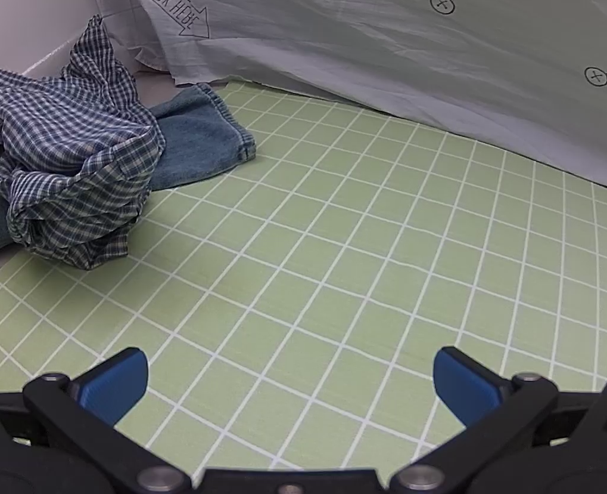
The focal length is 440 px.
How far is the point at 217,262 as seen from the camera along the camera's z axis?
0.365 meters

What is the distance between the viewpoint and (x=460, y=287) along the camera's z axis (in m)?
0.335

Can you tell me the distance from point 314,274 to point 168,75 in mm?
499

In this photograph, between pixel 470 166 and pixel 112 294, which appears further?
pixel 470 166

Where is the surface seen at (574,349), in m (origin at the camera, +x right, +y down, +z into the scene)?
(0.204, 0.078, 0.284)

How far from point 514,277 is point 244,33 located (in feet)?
1.558

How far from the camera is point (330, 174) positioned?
0.448 meters

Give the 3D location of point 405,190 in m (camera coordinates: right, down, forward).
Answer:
(0.100, -0.055, 0.425)

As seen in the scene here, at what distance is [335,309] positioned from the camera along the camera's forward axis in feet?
1.067

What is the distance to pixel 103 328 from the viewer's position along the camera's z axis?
1.040ft

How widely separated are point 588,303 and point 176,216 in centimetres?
37.9

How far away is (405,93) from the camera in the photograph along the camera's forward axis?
20.18 inches

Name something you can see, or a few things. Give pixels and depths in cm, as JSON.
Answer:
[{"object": "green grid mat", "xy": [344, 257], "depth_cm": 36.3}]

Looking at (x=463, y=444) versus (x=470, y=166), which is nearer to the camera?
(x=463, y=444)

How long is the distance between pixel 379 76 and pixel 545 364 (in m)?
0.388

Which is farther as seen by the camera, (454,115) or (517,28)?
(454,115)

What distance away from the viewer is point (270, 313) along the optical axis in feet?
1.070

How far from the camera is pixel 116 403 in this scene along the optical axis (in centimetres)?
10.0
